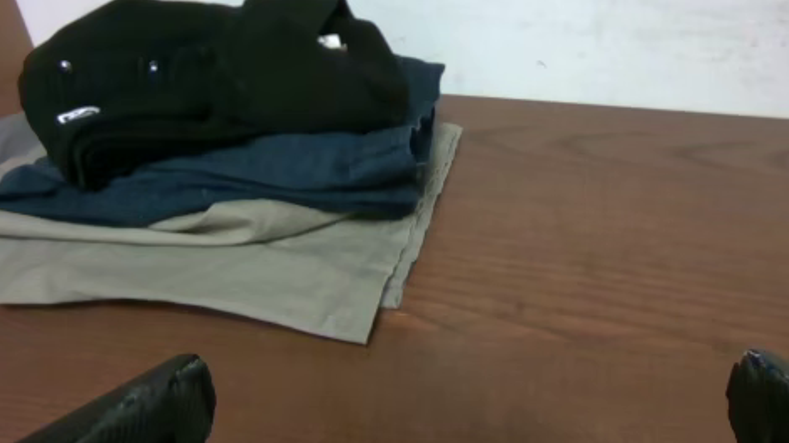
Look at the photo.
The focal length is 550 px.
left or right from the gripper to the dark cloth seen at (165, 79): Left.
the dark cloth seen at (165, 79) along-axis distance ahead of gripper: 270 millimeters.
